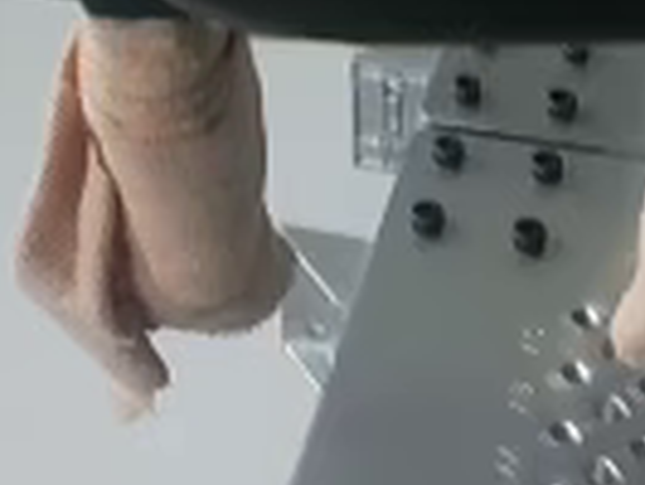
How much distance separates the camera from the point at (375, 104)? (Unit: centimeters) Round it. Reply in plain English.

The point at (375, 104) sits 52 cm from the camera.

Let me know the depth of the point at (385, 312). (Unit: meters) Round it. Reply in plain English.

The point at (385, 312) lies at roughly 0.40 m from the camera.

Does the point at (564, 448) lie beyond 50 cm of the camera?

No

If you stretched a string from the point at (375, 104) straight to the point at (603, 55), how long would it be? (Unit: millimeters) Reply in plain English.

The point at (375, 104) and the point at (603, 55) are 85 mm apart.

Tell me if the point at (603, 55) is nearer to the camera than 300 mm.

No

